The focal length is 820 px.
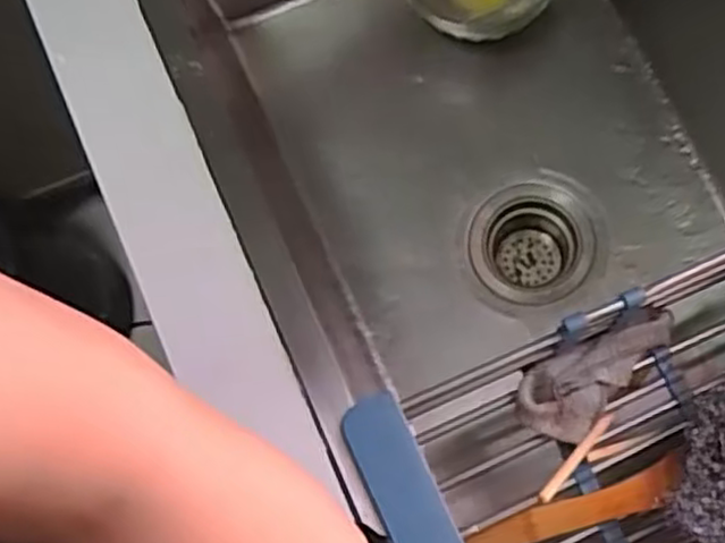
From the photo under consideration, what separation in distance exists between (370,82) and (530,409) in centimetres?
34.6

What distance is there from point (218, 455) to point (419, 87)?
1.743 feet

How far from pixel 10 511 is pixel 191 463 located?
0.05m

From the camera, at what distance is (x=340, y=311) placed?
70.4cm

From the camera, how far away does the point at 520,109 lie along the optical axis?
0.74 m

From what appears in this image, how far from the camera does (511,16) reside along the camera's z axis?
724mm

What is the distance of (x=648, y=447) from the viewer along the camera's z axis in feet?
1.80

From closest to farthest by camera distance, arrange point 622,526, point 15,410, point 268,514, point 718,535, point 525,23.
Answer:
point 15,410
point 268,514
point 718,535
point 622,526
point 525,23

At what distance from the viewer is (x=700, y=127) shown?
0.69m

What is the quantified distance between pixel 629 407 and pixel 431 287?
20.5 cm

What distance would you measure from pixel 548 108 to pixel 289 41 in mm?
240

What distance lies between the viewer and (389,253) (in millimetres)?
700

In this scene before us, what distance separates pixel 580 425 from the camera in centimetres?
54.5

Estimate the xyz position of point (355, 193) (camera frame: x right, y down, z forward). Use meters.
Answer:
(-0.003, -0.065, 0.719)

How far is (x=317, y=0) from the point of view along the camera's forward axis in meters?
0.79

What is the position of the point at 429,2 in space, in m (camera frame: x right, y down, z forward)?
(0.062, -0.231, 0.742)

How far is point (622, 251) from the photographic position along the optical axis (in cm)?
68.7

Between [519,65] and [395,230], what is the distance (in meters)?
0.20

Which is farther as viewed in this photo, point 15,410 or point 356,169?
point 356,169

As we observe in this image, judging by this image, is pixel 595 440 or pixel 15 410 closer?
pixel 15 410

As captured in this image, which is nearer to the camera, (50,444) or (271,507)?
(50,444)

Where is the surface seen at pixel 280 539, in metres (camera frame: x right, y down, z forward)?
(-0.028, 0.092, 0.278)

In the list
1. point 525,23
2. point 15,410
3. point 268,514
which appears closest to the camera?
point 15,410
